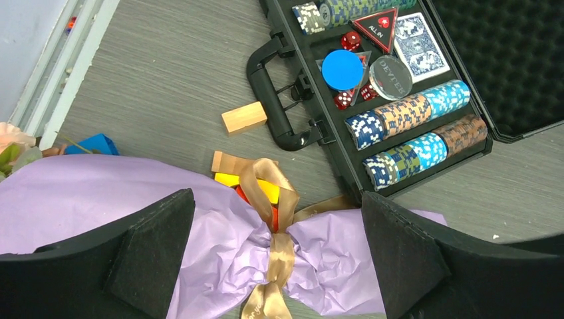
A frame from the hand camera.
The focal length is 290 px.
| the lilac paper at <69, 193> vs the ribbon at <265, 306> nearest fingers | the lilac paper |
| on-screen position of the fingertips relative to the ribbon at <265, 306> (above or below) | above |
